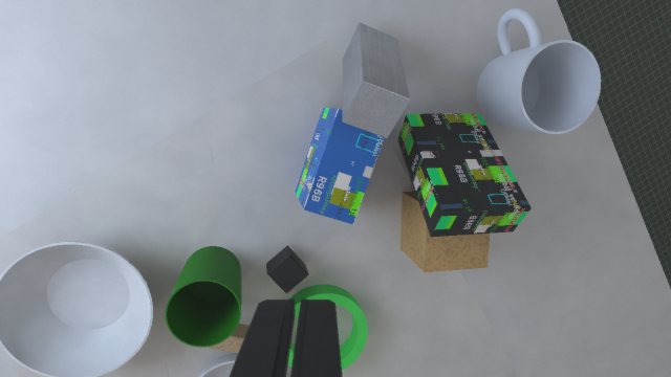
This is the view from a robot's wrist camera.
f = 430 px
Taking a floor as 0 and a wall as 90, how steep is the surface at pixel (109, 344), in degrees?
48 deg

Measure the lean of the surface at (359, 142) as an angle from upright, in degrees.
90 deg

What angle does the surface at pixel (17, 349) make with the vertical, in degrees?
21 deg

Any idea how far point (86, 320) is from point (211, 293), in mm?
123 millimetres

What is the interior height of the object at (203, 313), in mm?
84 millimetres

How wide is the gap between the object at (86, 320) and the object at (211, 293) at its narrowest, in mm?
21 millimetres

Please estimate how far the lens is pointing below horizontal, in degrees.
74 deg

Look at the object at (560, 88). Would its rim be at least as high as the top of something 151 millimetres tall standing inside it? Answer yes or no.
no

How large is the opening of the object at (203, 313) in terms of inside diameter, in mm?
59 millimetres

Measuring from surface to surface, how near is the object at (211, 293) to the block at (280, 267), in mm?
26 millimetres

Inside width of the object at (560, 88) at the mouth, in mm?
80 millimetres

